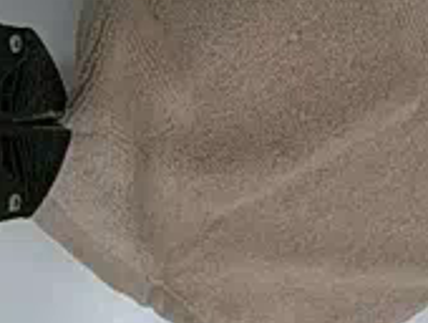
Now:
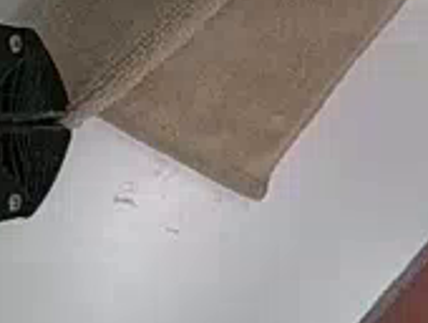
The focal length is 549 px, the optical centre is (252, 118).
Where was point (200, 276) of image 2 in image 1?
out of view
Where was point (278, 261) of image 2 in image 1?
out of view
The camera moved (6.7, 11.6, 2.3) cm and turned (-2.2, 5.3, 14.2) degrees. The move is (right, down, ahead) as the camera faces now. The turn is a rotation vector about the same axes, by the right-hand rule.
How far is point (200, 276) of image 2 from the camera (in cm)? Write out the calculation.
In image 1: out of view, so can't triangulate
Depth by eye ≈ 42.1 cm
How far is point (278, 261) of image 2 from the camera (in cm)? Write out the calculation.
In image 1: out of view, so can't triangulate
Depth by eye ≈ 45.6 cm
